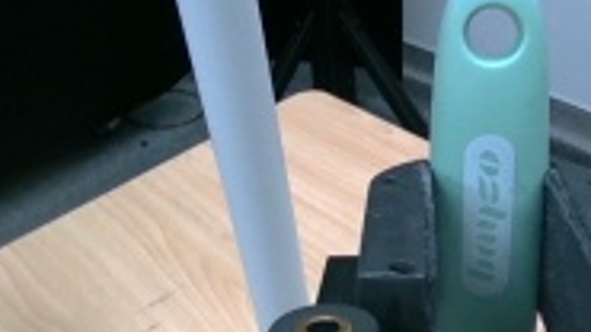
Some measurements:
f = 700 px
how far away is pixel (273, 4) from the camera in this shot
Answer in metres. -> about 2.03 metres
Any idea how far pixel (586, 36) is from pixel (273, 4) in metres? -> about 0.91 metres
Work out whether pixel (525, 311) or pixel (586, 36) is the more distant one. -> pixel (586, 36)
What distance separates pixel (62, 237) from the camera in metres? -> about 0.61 metres
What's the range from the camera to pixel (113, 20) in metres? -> about 1.73 metres
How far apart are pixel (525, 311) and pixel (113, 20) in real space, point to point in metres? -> about 1.72 metres
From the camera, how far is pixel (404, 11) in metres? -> about 1.92 metres
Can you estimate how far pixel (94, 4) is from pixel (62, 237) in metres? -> about 1.18 metres
